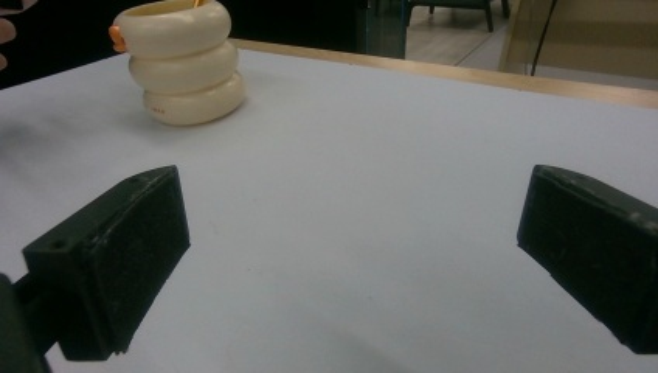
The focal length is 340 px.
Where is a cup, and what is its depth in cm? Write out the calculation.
Position in the image: (182, 62)
Edge pixels: (131, 73), (236, 50)
Apparent span = √((236 − 131)² + (73 − 50)²) = 107 px
Actual span ≈ 9.6 cm
Depth = focal length × actual span / apparent span = 340 × 9.6 / 107 = 30.5 cm
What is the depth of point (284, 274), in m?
0.180
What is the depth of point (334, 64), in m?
0.446
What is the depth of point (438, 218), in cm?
20.2
